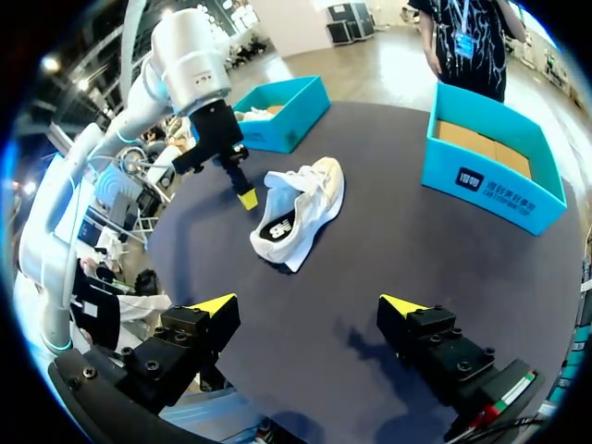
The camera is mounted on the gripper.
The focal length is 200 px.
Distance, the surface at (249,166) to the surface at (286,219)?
roughly 36.7 centimetres
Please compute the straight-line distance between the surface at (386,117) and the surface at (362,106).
roughly 11.7 centimetres
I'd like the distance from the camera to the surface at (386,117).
roughly 53.5 centimetres
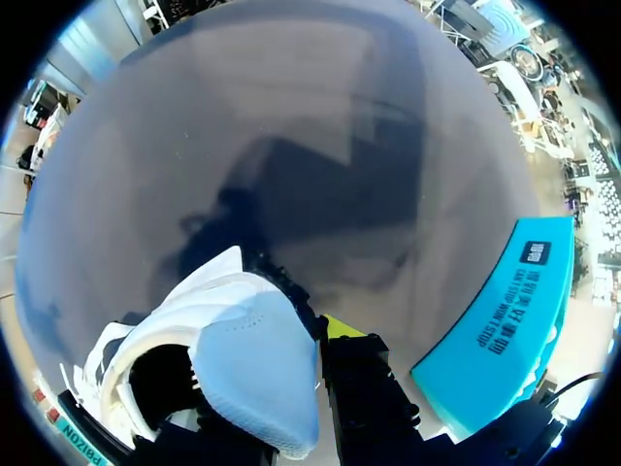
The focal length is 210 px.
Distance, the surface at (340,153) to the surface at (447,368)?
roughly 26.8 centimetres
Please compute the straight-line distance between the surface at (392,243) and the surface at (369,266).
roughly 3.3 centimetres
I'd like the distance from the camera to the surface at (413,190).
roughly 19.3 centimetres
